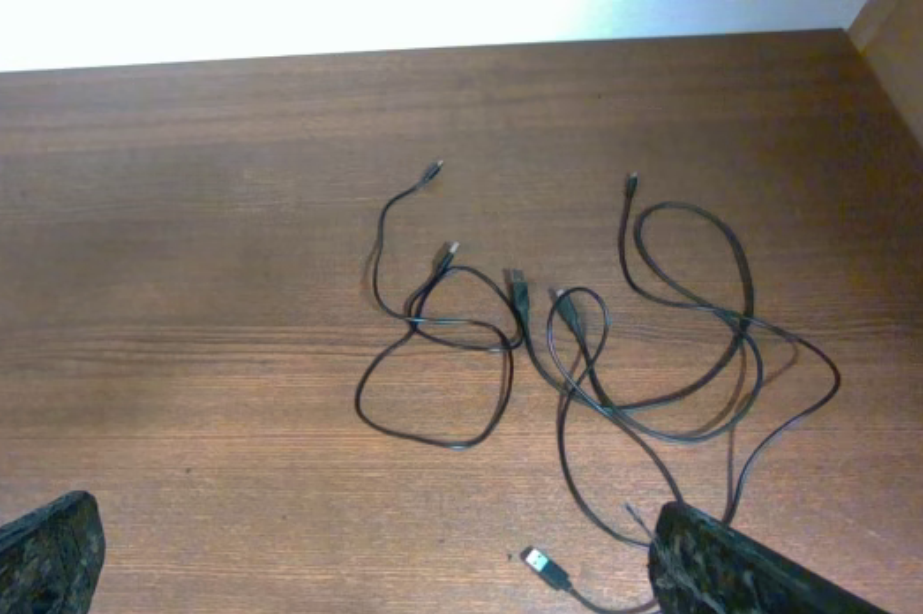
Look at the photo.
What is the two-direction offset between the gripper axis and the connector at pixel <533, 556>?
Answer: 10.9 cm right and 26.1 cm down in the tool frame.
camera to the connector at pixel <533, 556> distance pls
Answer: 41.5 cm from the camera.
